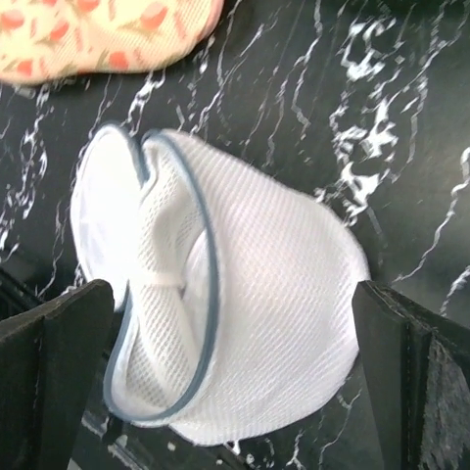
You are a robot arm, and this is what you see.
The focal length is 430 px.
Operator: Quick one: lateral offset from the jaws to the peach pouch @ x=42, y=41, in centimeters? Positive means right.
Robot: -19
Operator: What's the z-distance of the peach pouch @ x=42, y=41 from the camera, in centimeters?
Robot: 41
